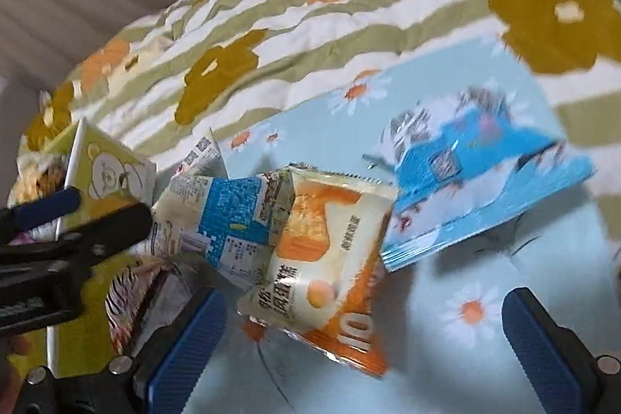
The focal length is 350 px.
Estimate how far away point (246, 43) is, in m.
0.66
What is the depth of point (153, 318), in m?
0.19
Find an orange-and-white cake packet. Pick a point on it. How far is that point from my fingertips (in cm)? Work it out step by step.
Where the fingertips would meet: at (363, 290), depth ≈ 12.9 cm
Orange-and-white cake packet: at (324, 272), depth ≈ 17.9 cm
Forward = object depth - fingertip depth = 17.9 - 12.9 = 5.0 cm
Right of the fingertips ≈ -2.0 cm
Down from the fingertips ≈ 0.4 cm
Distance = sqrt(forward^2 + right^2 + down^2) = sqrt(5.0^2 + (-2.0)^2 + 0.4^2) = 5.4 cm
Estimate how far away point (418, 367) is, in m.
0.19
